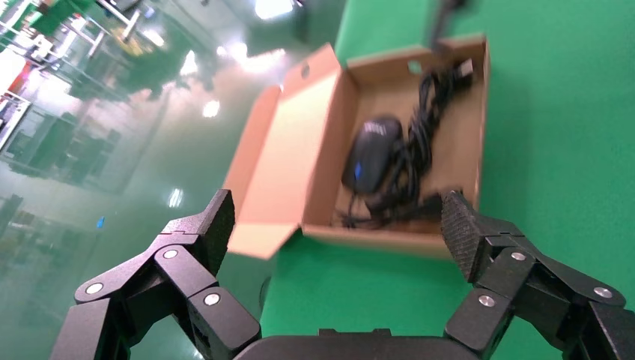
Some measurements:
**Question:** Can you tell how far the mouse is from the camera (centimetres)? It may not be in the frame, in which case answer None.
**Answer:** Around 40.7 centimetres

